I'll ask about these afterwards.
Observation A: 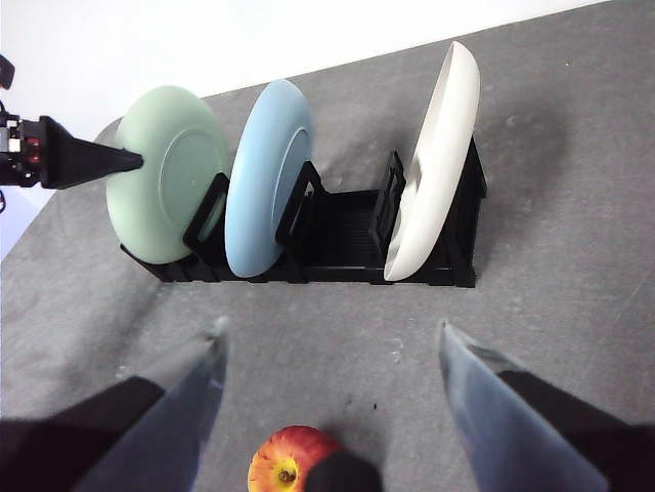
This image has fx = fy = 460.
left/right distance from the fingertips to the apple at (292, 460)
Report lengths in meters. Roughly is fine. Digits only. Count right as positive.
-0.03
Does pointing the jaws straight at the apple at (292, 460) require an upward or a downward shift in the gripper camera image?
down
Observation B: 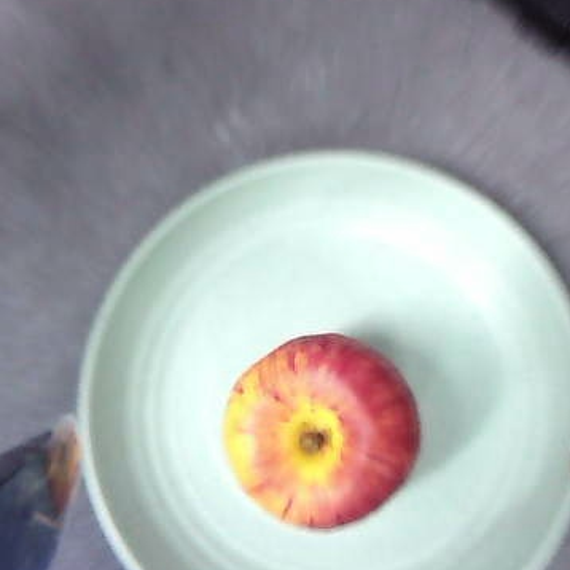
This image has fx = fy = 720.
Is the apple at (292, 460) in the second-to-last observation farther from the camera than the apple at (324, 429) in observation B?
Yes.
